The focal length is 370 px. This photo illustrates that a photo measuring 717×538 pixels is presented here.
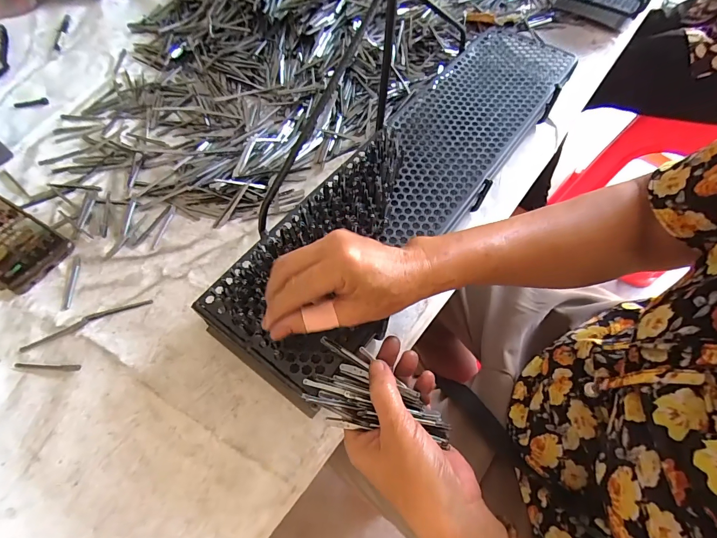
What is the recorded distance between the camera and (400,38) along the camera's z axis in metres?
0.61

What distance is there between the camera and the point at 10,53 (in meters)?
0.60

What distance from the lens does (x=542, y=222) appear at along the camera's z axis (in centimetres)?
31.3

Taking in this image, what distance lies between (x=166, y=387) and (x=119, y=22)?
67.9 centimetres

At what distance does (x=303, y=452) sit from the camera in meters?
0.33

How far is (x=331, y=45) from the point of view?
0.62 m

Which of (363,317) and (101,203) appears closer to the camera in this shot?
(363,317)

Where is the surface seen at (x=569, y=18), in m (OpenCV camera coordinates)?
(0.406, -0.482, 0.706)

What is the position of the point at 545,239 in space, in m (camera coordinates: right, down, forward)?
(0.156, -0.025, 0.305)

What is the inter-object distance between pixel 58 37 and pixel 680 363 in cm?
92.6

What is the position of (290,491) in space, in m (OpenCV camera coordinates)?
(-0.058, 0.192, 0.316)

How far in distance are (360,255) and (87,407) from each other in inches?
12.06

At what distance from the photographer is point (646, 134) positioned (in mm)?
892

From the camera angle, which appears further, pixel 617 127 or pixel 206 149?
pixel 617 127

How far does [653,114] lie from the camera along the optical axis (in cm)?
81.5

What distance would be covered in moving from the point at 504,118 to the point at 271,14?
43.8cm

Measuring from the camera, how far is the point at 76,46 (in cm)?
62.1

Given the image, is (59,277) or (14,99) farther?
(14,99)

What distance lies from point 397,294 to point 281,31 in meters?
0.57

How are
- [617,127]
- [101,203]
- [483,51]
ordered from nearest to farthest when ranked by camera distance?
[101,203] < [483,51] < [617,127]

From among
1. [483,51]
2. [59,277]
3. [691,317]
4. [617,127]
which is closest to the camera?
[691,317]

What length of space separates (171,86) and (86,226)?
10.76 inches

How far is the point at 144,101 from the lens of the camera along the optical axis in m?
0.56
